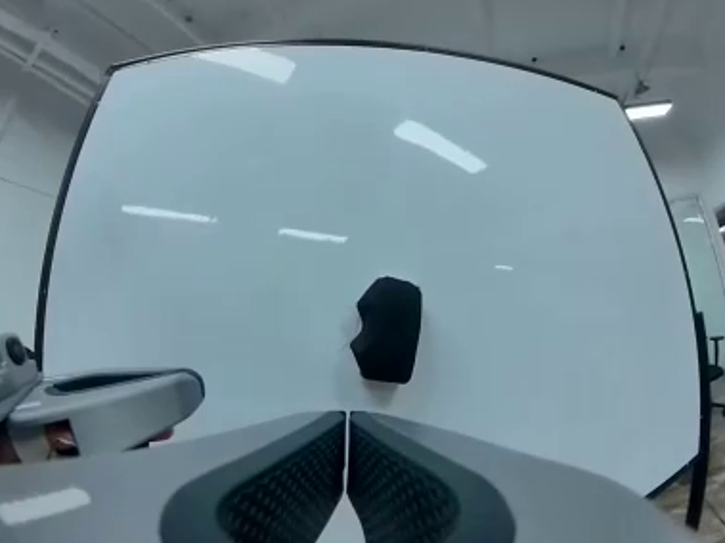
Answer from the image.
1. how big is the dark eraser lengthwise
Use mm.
Around 119 mm, longest side.
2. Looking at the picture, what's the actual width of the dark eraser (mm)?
About 67 mm across.
